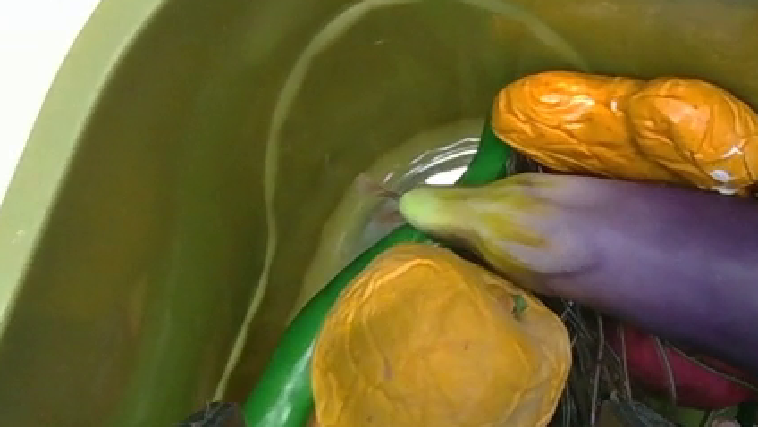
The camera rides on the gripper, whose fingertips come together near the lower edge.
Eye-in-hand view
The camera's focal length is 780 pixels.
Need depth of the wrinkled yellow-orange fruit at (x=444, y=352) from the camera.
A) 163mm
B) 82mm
A
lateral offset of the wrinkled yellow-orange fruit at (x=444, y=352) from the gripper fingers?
4mm right.
